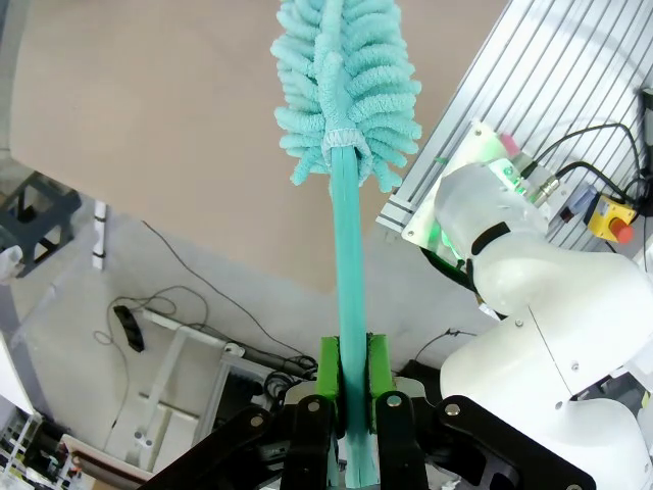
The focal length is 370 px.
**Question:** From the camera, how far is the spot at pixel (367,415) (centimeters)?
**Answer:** The depth of the spot at pixel (367,415) is 12.5 cm.

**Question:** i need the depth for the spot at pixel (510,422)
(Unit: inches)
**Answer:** From the lens, the spot at pixel (510,422) is about 11.4 in away.

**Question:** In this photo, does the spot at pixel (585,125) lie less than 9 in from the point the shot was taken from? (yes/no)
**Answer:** no

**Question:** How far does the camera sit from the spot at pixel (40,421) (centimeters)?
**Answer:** The depth of the spot at pixel (40,421) is 329.4 cm.

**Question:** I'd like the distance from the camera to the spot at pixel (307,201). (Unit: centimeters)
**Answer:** The spot at pixel (307,201) is at a depth of 47.5 cm.

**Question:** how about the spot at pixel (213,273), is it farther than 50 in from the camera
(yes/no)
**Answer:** yes

